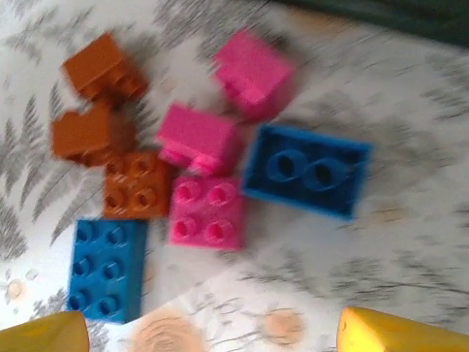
my fingertips and the bright pink plastic brick at x=202, y=142: how far apart? -> 8.9 cm
How far the fingers are from the blue brick at x=298, y=168? -> 8.8 cm
I need the distance between the fingertips and the orange lego at x=99, y=71. -> 13.9 cm
how far till the fingertips are even with the pink lego at x=254, y=74 -> 9.7 cm
Q: lateral offset of the pink lego at x=254, y=74 from the end effector's fingertips. -> 1.9 cm right
